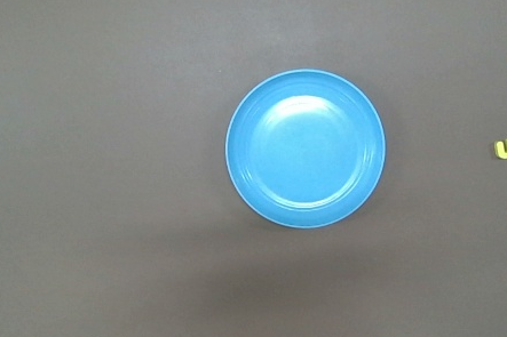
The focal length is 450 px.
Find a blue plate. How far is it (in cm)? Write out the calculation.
Location: (306, 143)
Opposite edges: (226, 149), (385, 149)
Size in pixels = 385 - 226 = 159 px
Actual size ≈ 19.7 cm
Depth = focal length × actual size / size in pixels = 450 × 19.7 / 159 = 55.8 cm
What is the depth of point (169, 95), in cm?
56.4
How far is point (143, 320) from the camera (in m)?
0.61
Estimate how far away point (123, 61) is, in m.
0.56
